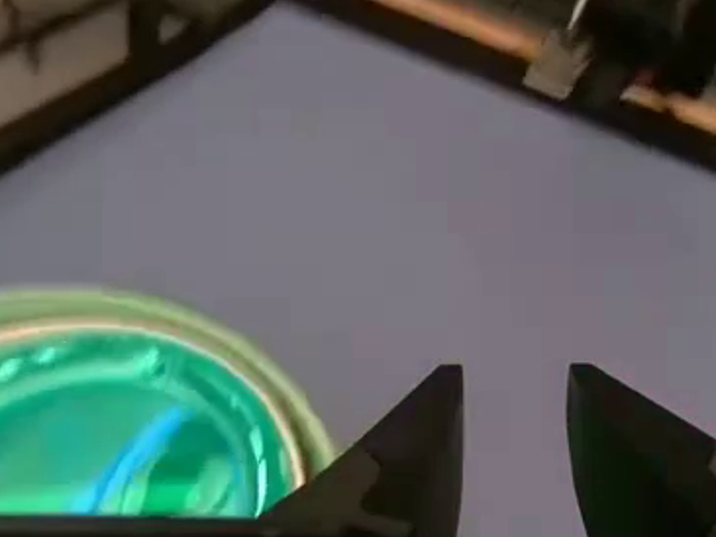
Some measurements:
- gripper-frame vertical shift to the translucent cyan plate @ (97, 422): down by 105 mm
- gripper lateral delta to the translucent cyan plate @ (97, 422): left by 174 mm
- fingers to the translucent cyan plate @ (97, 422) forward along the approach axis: 152 mm
